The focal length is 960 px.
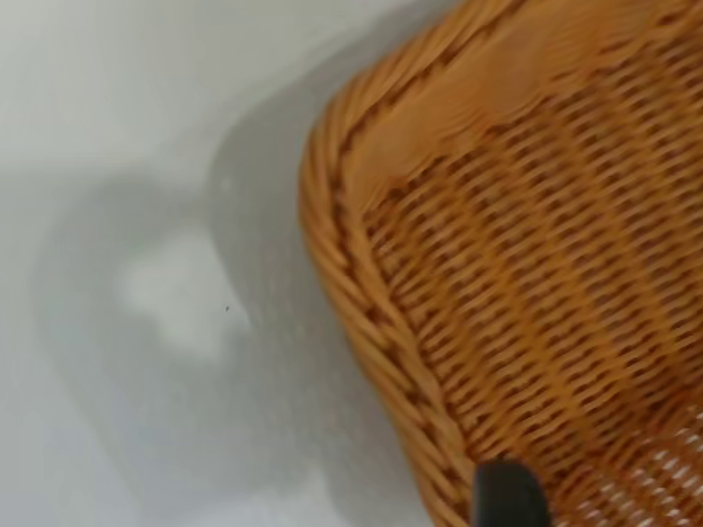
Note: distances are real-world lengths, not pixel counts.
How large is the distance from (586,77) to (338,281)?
0.518 feet

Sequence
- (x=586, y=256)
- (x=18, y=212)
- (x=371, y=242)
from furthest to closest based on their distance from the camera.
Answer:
(x=586, y=256) > (x=371, y=242) > (x=18, y=212)

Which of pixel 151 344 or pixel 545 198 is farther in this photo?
pixel 545 198

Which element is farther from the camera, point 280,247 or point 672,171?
point 672,171

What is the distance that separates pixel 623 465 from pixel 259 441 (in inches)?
5.25

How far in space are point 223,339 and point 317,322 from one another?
0.034m

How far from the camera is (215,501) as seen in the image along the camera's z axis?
326 mm

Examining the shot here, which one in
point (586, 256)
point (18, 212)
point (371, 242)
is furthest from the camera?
point (586, 256)

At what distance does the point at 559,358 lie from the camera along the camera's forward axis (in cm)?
34.9

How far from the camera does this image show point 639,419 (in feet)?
1.182

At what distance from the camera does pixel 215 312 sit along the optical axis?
0.325 meters

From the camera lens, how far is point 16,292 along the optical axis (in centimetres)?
30.6

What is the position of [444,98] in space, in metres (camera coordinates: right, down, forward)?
(0.028, -0.050, 0.294)

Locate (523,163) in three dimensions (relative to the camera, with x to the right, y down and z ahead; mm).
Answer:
(61, -35, 345)

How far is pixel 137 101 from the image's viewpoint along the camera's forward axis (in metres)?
0.316

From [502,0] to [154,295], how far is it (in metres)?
0.146

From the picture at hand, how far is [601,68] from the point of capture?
35.1 cm

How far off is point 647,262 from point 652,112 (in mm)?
55

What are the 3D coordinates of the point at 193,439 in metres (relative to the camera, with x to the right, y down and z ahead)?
(-0.053, 0.060, 0.324)

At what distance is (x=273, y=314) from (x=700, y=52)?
0.185 metres

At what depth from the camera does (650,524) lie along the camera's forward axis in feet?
1.065

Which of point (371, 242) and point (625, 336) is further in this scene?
point (625, 336)

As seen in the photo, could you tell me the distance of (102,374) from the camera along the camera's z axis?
0.314 m
